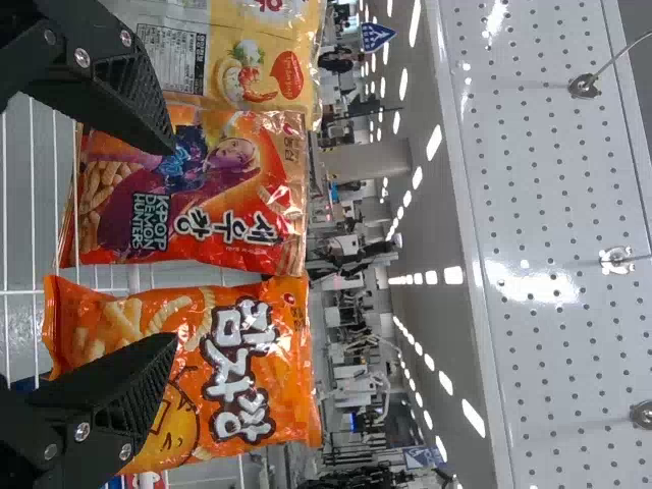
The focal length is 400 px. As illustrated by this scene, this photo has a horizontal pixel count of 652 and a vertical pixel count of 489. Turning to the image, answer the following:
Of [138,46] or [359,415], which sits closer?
[138,46]

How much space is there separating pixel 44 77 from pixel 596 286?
1.423 feet

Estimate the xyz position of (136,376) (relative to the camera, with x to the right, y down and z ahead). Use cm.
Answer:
(-5.9, 4.1, 12.0)

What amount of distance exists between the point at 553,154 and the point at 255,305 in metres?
0.321

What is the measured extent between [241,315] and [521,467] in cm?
29.5

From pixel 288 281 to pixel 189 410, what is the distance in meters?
0.140

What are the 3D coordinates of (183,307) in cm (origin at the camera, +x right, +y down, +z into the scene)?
(-12.3, 5.4, 33.5)

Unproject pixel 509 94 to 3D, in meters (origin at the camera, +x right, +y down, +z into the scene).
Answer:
(0.180, -0.149, 0.401)

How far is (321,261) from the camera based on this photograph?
4.452m

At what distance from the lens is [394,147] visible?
6.490m

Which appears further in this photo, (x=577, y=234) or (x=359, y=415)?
(x=359, y=415)

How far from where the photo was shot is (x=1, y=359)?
0.320 metres

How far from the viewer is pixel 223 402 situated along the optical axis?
1.083 ft

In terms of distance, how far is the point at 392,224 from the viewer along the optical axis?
21.650 ft

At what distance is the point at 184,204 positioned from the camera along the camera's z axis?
358mm

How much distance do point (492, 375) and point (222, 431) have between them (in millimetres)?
250

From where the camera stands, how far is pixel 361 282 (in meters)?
6.329

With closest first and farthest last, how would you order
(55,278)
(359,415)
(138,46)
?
(138,46) < (55,278) < (359,415)

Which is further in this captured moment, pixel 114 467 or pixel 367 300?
pixel 367 300

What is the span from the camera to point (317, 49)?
416 millimetres

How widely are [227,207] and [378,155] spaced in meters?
6.358

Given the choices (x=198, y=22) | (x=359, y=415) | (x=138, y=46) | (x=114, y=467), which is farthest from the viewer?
(x=359, y=415)

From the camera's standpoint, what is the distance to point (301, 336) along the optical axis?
0.381 metres
